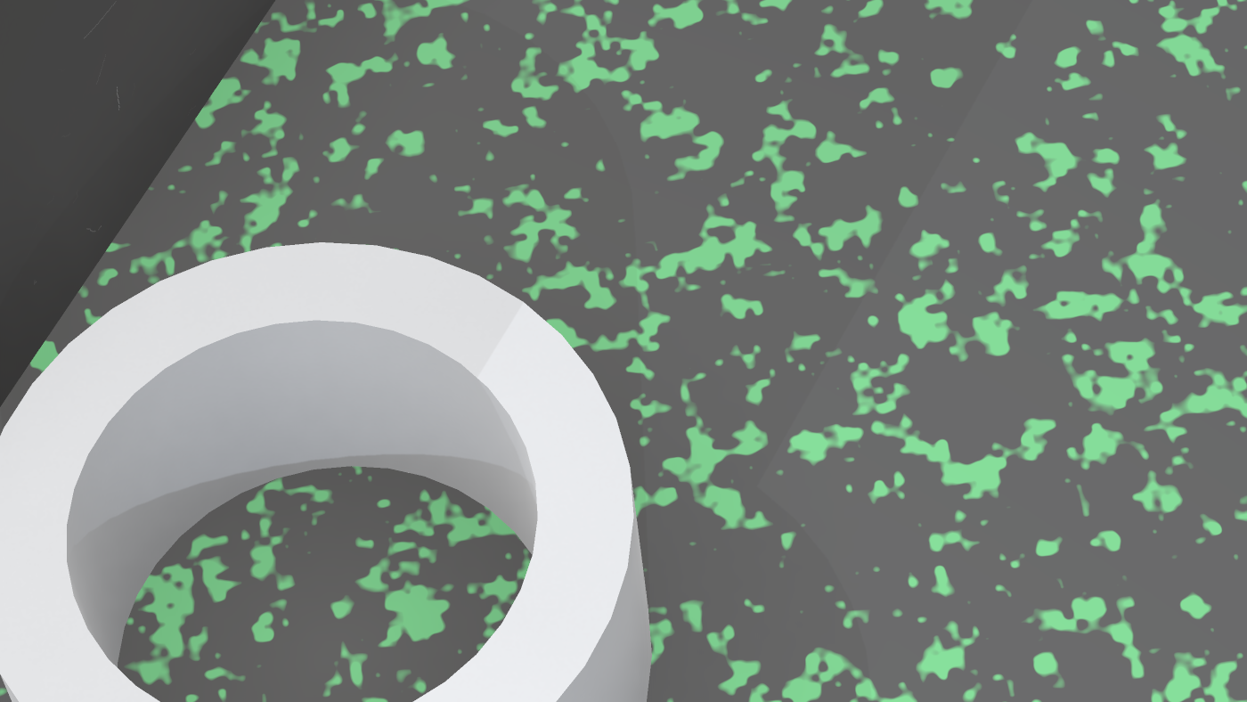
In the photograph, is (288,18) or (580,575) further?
(288,18)

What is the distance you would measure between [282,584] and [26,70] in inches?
3.87

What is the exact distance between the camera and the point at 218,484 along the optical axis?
0.712 metres

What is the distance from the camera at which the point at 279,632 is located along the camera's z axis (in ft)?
2.307

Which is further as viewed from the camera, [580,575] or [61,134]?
[61,134]

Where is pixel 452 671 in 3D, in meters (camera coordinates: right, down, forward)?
(-0.029, 0.054, 0.697)

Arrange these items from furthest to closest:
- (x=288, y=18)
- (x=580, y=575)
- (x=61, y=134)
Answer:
1. (x=288, y=18)
2. (x=61, y=134)
3. (x=580, y=575)

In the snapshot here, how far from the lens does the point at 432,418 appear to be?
0.697 metres

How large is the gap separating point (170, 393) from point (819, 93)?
143mm

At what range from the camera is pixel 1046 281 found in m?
0.730

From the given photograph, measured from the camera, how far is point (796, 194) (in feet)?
2.439

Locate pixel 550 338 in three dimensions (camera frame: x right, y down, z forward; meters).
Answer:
(-0.012, -0.002, 0.674)

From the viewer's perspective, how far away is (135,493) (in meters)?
0.692

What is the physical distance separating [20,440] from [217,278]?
0.142ft

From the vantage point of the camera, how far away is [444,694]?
2.102ft

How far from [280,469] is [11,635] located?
0.079 m

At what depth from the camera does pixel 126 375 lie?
67.6cm

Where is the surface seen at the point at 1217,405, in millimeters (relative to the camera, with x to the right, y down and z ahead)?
(103, 10, 714)

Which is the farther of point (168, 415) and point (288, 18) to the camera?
point (288, 18)

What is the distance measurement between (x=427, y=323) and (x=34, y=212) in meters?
0.082

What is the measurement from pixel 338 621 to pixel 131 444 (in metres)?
0.050

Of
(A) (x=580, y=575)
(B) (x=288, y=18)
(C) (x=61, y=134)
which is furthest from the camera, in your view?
(B) (x=288, y=18)

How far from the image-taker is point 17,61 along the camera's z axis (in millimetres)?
688
